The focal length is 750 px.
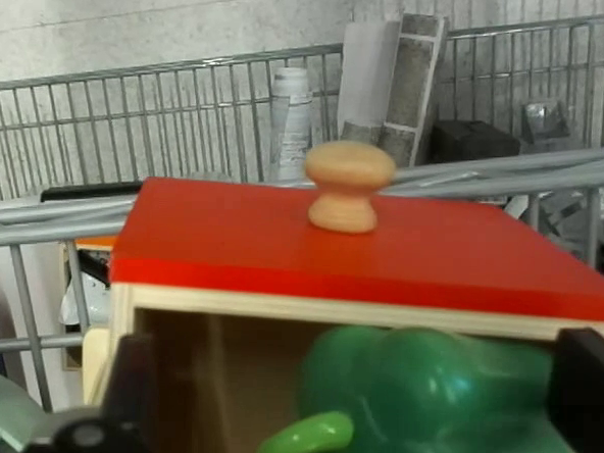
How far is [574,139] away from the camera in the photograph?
820 mm

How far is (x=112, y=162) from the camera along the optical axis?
889 mm

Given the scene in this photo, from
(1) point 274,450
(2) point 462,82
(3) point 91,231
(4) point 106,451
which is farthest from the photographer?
(2) point 462,82

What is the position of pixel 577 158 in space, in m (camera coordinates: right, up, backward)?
(0.097, 0.023, -0.279)

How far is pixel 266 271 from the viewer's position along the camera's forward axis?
160 mm

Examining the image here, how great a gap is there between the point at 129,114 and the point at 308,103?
0.220 m

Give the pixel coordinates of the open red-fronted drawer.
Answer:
[225, 232]

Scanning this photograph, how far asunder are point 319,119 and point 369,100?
6.5cm

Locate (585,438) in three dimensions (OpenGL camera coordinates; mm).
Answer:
(56, -42, -152)

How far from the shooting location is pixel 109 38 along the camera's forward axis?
35.58 inches

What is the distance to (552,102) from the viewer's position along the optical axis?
0.836 metres

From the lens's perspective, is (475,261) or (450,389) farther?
(475,261)

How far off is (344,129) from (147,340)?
0.690 meters

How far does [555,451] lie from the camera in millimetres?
166

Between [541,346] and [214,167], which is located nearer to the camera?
[541,346]

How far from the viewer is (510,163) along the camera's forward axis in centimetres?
27.6

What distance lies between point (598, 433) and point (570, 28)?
77.7 centimetres

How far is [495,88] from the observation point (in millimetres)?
859
